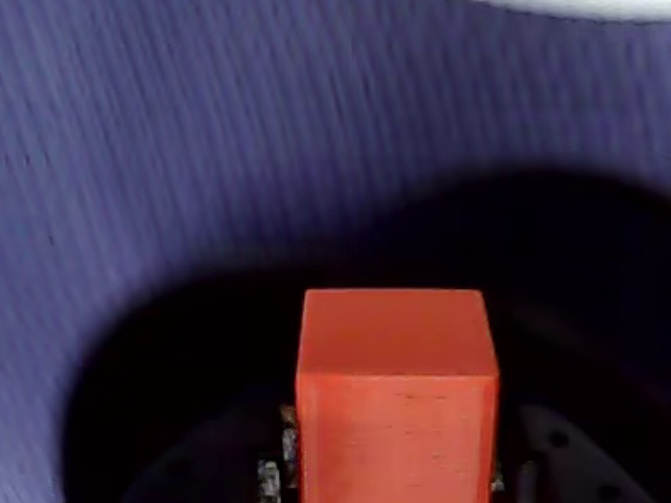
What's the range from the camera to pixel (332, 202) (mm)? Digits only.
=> 237
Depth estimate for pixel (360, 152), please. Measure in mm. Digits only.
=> 227
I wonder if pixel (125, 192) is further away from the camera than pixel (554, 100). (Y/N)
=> Y
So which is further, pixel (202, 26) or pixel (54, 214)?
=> pixel (54, 214)
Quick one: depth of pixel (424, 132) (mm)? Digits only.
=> 218
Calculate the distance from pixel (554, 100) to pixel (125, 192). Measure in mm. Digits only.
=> 124
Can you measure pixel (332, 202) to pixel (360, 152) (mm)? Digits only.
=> 17
